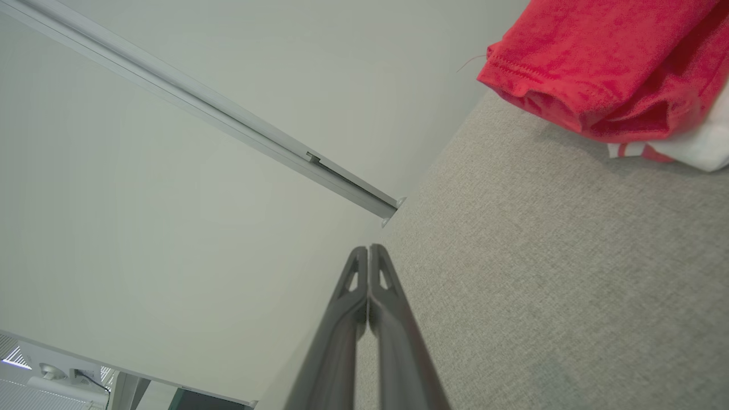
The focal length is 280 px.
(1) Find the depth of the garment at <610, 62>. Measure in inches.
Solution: 5.5 inches
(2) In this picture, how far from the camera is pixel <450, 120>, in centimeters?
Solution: 62.3 centimeters
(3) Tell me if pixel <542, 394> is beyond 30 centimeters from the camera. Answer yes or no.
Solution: no
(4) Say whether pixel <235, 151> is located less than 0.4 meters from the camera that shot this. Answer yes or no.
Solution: no
